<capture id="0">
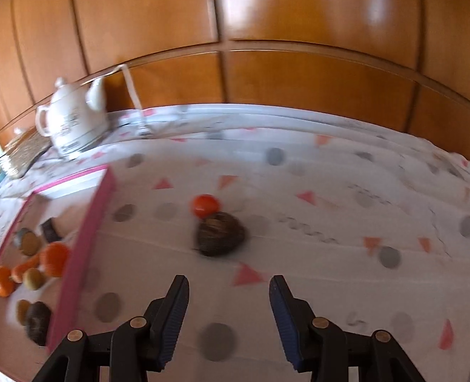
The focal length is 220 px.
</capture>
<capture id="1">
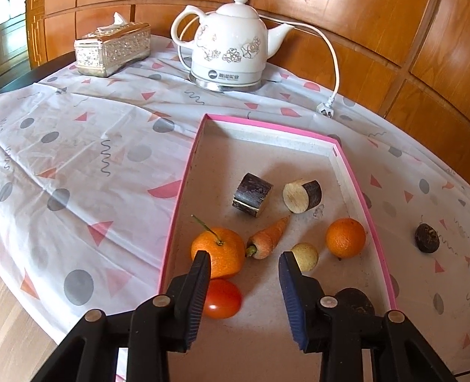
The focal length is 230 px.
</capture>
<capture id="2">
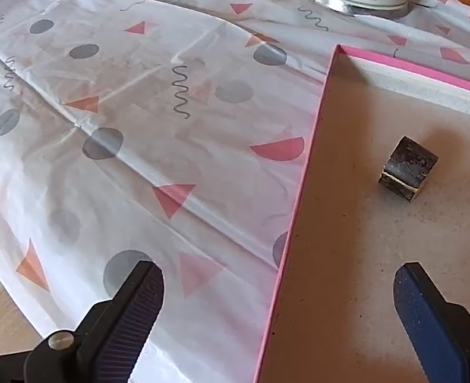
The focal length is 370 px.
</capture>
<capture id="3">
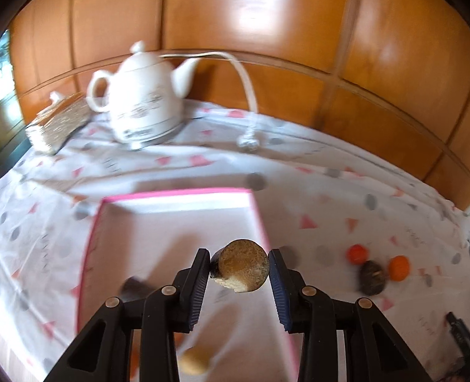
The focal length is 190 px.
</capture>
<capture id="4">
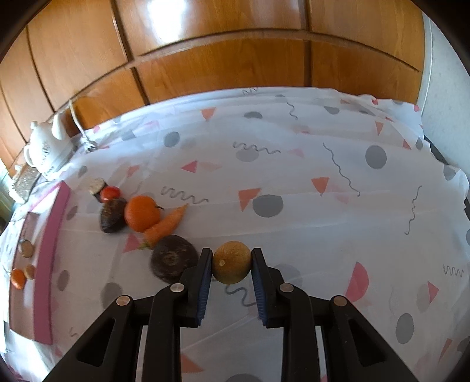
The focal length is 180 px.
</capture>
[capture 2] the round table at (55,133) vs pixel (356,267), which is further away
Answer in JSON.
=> {"estimate": "round table at (55,133)"}
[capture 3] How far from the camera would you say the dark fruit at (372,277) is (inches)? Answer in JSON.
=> {"estimate_in": 6.7}
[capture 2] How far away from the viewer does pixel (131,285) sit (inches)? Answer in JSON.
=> {"estimate_in": 4.0}
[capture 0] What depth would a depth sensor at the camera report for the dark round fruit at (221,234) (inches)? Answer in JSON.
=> {"estimate_in": 7.4}
